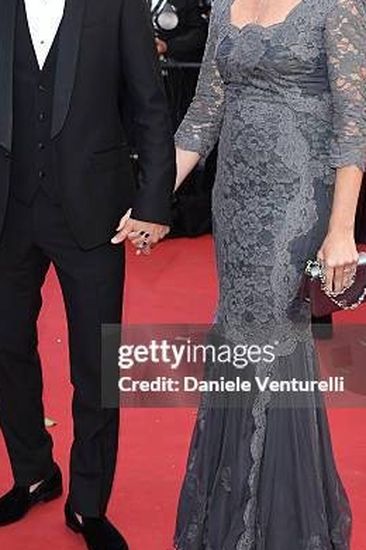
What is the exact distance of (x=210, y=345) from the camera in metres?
2.96

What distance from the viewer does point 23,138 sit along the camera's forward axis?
9.25 ft

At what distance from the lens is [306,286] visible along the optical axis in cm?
271

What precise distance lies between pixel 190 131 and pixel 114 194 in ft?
0.89

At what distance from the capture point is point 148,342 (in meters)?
4.91

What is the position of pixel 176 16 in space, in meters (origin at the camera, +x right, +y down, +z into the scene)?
(-0.04, -1.65, 6.91)

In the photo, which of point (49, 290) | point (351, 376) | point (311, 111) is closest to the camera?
point (311, 111)

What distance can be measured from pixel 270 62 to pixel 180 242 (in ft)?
13.1

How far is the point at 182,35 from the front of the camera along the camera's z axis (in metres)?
6.97

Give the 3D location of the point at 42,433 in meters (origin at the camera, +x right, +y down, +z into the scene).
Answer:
(-0.42, 0.48, 3.31)

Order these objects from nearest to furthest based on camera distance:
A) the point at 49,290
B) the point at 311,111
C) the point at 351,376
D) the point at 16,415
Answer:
the point at 311,111, the point at 16,415, the point at 351,376, the point at 49,290

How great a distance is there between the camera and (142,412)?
409 cm

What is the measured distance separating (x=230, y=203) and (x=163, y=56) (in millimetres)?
4316

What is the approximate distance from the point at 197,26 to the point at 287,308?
181 inches

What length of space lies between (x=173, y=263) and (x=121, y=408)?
6.70ft

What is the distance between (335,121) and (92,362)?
0.94 metres

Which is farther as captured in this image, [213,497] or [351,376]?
[351,376]

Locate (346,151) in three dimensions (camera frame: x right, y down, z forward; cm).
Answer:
(39, -29, 257)

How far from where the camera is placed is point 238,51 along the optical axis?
2.65 meters

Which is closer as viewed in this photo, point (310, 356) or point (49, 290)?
point (310, 356)

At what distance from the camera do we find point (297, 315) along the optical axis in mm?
2800

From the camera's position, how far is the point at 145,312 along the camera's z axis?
5216 mm

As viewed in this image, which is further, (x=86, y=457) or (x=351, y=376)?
(x=351, y=376)
